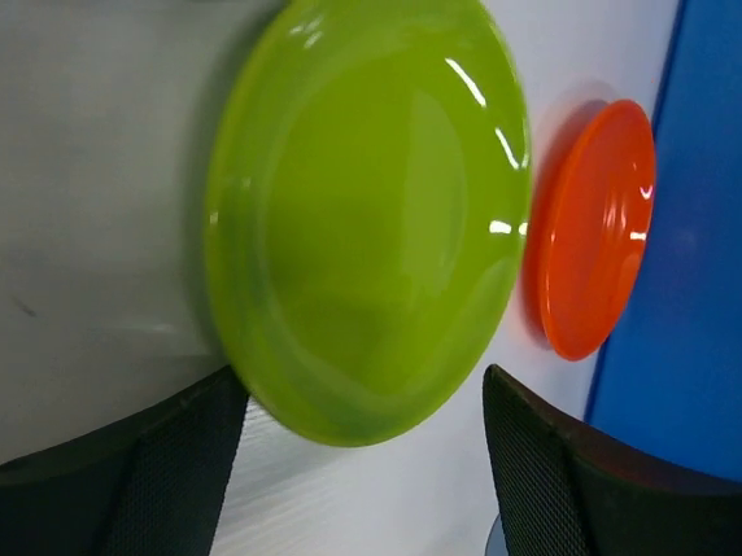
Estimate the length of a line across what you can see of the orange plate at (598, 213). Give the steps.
Physical size ≈ 14.2 cm
Edges: (564, 357), (620, 101)
Apparent size = √((620 − 564)² + (357 − 101)²) = 262 px
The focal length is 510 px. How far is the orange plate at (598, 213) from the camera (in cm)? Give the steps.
Distance = focal length × physical size / apparent size = 510 × 14.2 / 262 = 27.6 cm
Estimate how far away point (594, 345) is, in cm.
32.8
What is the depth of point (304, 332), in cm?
15.9
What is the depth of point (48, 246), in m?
0.107
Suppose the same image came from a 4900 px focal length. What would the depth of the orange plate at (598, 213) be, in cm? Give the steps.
Distance = focal length × physical size / apparent size = 4900 × 14.2 / 262 = 265.6 cm
